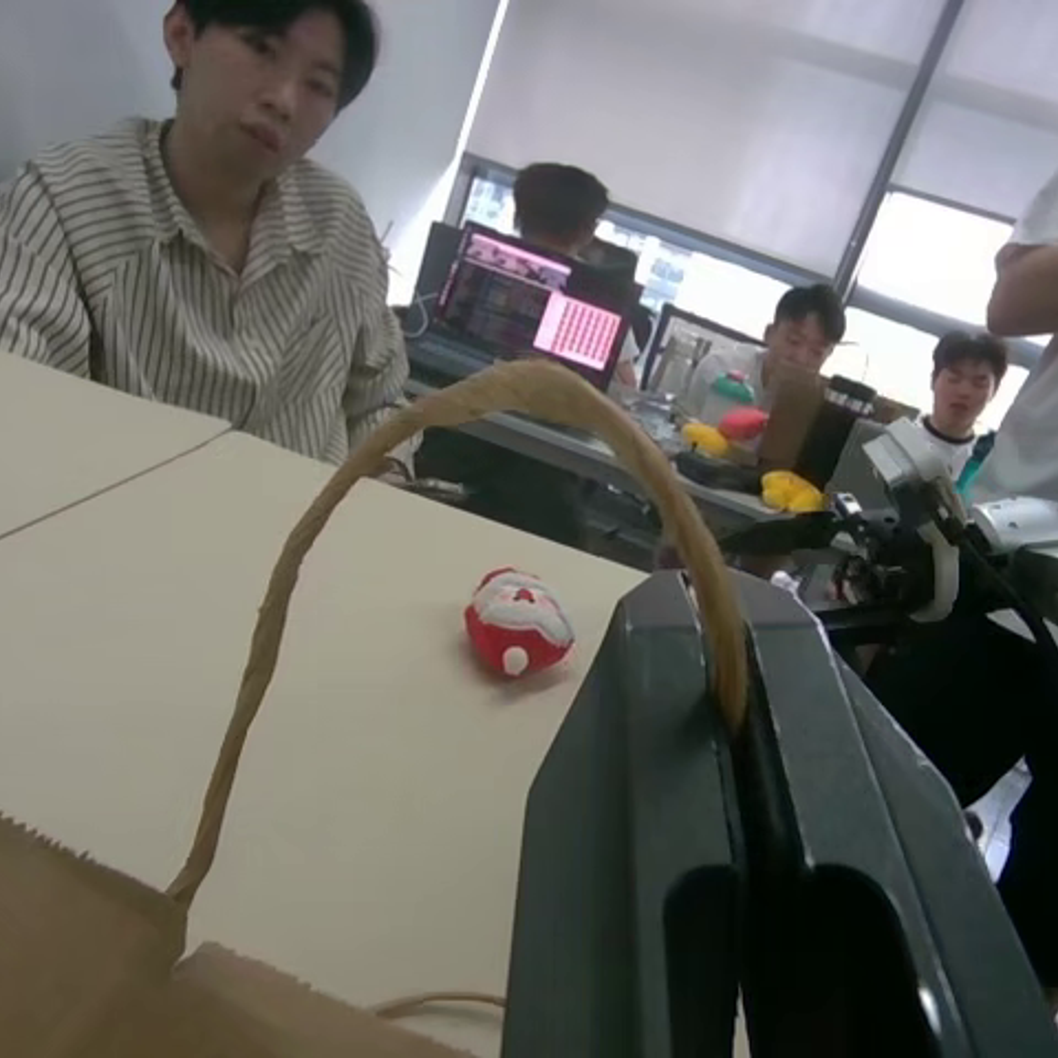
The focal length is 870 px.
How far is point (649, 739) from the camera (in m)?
0.06
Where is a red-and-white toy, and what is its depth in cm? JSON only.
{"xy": [519, 627], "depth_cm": 48.2}
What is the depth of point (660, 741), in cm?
6.4
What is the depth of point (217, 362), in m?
0.94
